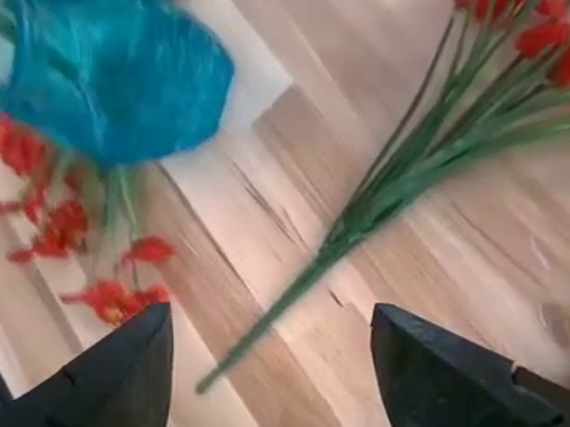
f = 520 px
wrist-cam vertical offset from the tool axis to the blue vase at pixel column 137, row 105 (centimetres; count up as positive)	+3.2
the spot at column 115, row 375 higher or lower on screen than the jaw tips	lower
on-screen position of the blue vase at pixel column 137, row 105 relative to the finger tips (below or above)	above
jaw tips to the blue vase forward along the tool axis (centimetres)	10.9
